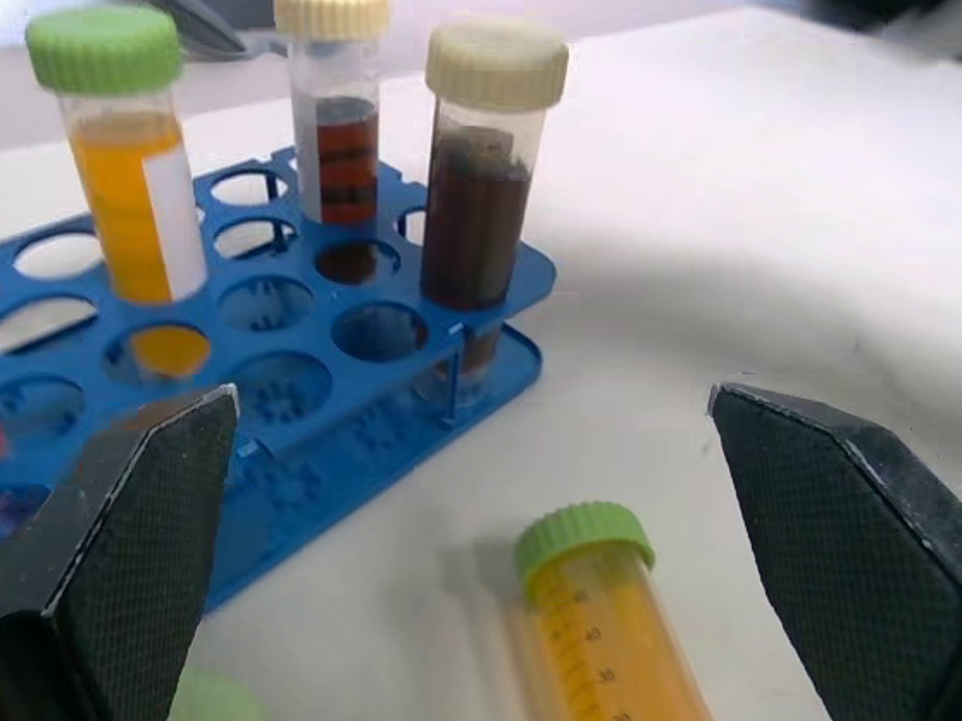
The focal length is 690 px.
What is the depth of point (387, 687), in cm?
16.1
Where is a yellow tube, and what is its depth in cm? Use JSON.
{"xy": [633, 708], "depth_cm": 13.7}
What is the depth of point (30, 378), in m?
0.177
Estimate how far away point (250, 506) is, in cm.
19.6
